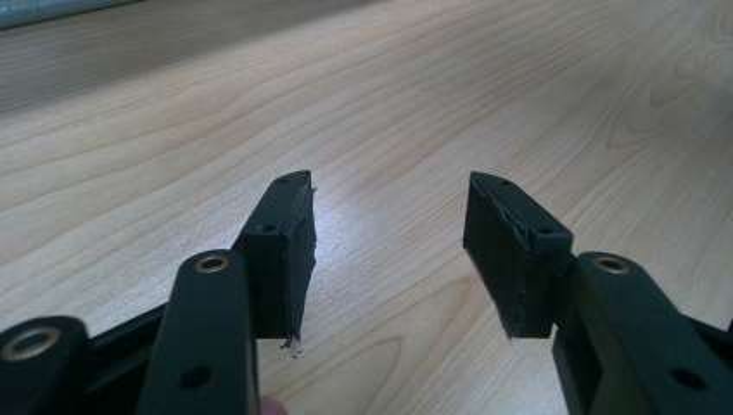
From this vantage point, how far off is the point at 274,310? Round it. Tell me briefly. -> Approximately 0.08m.
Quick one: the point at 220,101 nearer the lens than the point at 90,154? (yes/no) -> No
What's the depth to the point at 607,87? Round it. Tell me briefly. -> Around 0.25m.
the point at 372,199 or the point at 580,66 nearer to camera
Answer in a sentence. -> The point at 372,199 is nearer.
